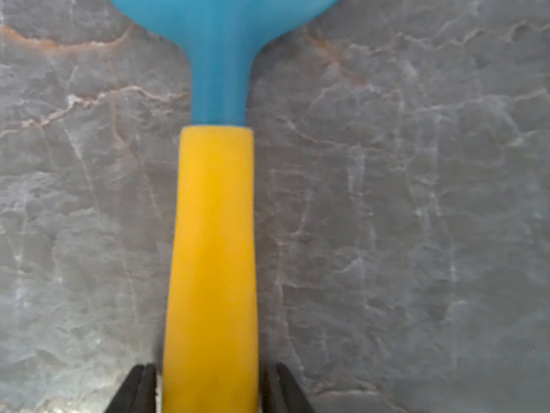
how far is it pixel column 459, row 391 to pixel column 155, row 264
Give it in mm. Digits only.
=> 86
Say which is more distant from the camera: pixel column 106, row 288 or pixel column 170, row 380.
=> pixel column 106, row 288
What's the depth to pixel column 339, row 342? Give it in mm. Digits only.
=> 102
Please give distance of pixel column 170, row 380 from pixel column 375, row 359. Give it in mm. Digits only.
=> 56
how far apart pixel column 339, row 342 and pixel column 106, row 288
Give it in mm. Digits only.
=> 67
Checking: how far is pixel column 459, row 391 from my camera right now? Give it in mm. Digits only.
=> 105
